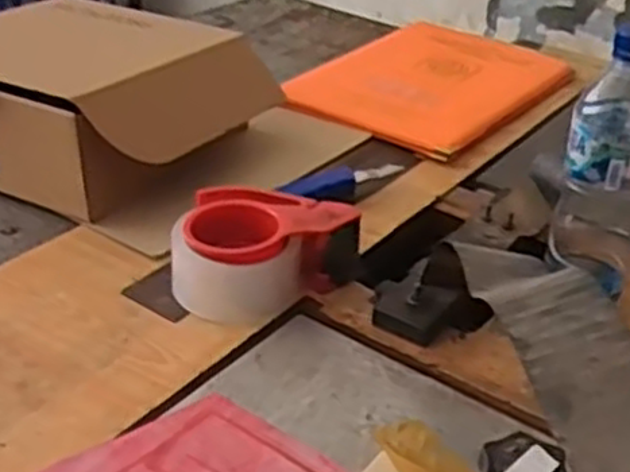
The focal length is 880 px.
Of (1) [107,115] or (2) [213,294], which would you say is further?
(1) [107,115]

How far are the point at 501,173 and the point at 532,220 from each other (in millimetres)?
163

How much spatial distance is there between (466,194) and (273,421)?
15.25 inches

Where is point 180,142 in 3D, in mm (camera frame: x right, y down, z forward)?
(-123, -84, 816)

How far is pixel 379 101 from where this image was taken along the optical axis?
41.06 inches

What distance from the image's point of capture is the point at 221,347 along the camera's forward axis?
0.660 meters

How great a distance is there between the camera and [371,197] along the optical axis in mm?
877

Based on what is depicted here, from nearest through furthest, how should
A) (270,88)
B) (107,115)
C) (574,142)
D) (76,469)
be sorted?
(76,469), (574,142), (107,115), (270,88)

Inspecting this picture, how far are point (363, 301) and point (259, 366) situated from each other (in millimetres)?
122

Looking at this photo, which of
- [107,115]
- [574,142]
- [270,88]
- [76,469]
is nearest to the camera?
[76,469]

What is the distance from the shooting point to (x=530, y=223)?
78.0cm

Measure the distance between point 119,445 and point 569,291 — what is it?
0.299 metres

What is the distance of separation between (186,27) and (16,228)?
1.053 ft

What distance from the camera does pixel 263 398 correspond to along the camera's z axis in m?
0.605

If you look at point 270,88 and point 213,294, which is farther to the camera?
point 270,88

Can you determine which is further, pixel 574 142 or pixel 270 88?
pixel 270 88

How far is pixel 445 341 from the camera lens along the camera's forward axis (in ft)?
2.209

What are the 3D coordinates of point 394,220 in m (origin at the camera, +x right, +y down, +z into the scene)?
(0.077, -0.013, 0.842)

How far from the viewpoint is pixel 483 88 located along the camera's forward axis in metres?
1.071

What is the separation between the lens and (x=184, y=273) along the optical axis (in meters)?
0.683

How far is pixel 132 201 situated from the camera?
0.792 metres

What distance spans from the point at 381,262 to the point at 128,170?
237 mm

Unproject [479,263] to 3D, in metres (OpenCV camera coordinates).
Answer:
(0.112, 0.020, 0.592)
